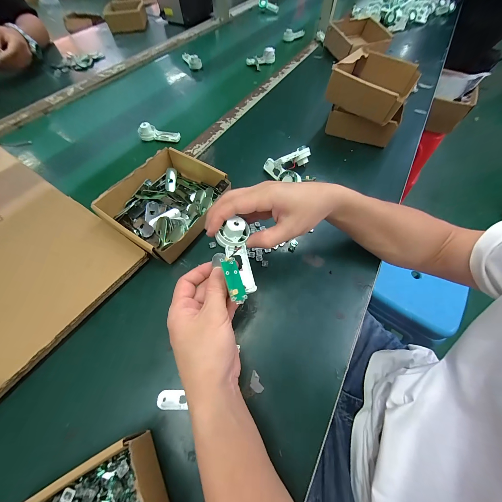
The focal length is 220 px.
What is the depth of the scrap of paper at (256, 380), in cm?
25.6
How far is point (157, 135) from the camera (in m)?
0.46
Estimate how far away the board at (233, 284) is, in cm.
22.5
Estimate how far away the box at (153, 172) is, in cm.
35.1
